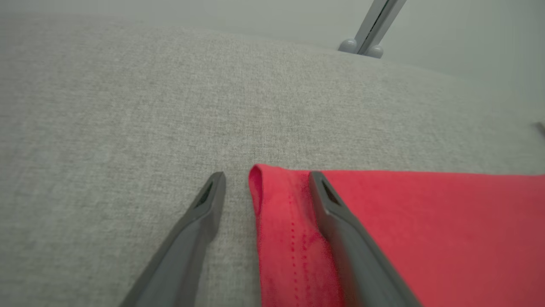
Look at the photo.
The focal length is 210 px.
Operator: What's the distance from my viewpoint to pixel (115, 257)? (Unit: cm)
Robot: 7.3
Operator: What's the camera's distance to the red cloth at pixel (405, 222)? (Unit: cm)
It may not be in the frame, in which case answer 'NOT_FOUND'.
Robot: 9.7
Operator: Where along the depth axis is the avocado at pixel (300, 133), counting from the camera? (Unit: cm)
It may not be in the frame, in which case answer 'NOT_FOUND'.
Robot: NOT_FOUND
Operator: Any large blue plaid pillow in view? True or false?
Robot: False.
